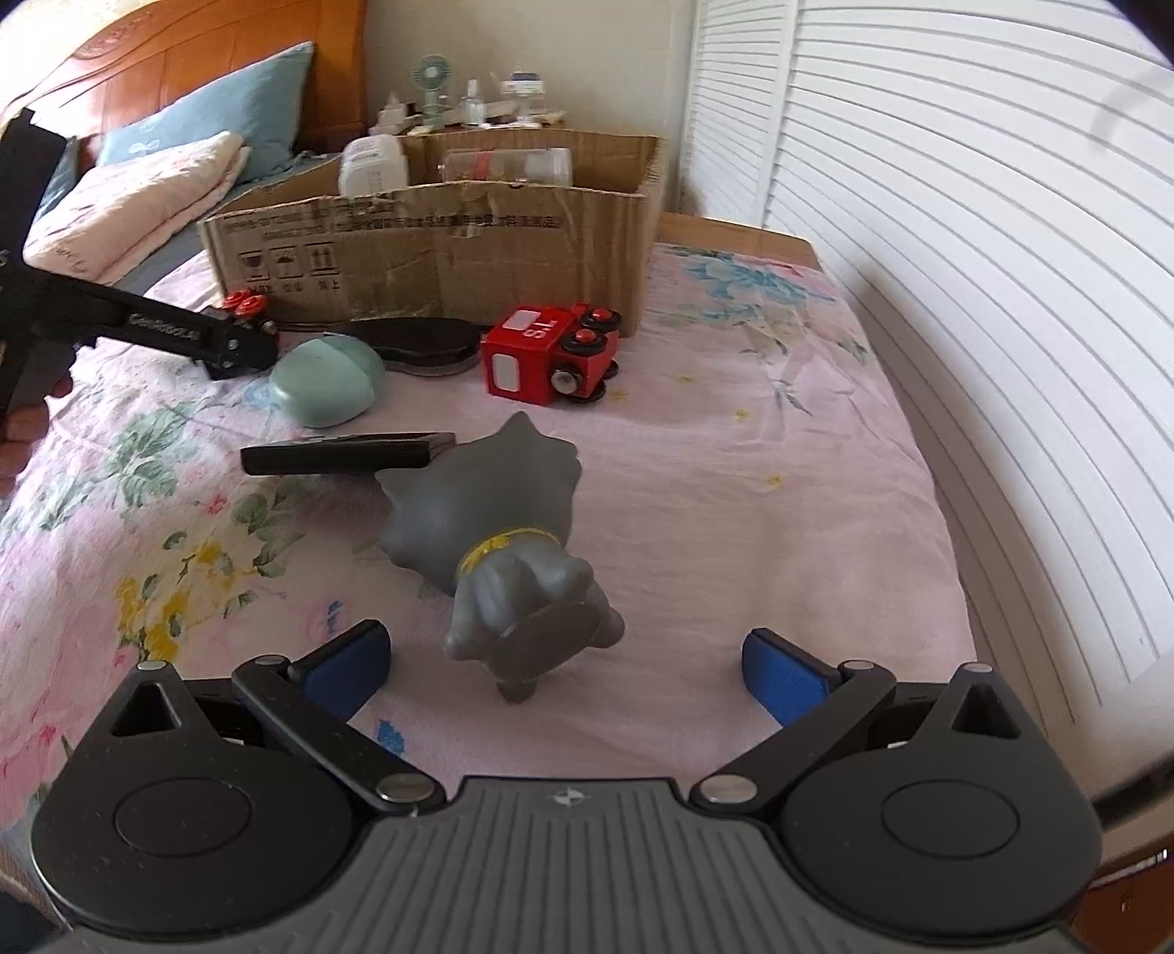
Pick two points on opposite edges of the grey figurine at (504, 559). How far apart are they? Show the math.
Real size: about 5.9 cm
Edge pixels: (456, 446), (552, 669)
Apparent size = sqrt((552 - 456)^2 + (669 - 446)^2) = 243 px
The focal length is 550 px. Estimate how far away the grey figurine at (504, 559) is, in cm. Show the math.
Depth = focal length * real size / apparent size = 550 * 5.9 / 243 = 13.4 cm
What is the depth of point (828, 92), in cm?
45.1
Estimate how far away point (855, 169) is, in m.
0.440
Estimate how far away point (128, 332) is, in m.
0.147
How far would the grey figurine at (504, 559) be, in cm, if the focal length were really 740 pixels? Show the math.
Depth = focal length * real size / apparent size = 740 * 5.9 / 243 = 18.0 cm
